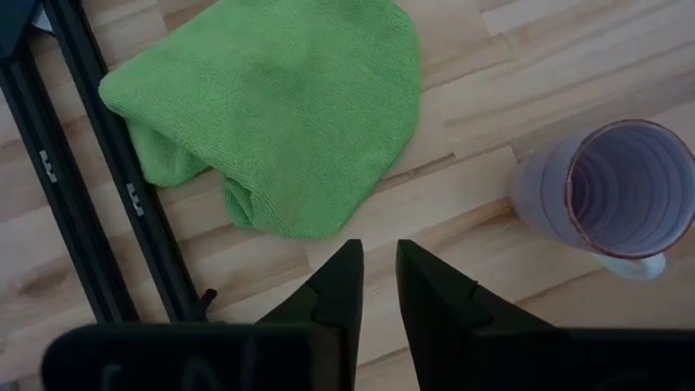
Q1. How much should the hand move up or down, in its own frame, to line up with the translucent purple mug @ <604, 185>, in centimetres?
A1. Down: 2.9 centimetres

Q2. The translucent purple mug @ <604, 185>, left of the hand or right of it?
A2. Right

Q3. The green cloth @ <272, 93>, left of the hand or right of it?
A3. Left

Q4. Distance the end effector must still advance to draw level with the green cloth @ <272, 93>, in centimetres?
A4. Approx. 19.4 centimetres

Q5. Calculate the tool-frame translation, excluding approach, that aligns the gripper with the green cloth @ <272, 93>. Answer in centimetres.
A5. Left: 7.3 centimetres; up: 3.8 centimetres

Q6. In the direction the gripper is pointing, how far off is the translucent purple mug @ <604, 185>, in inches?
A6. Approx. 6.6 inches

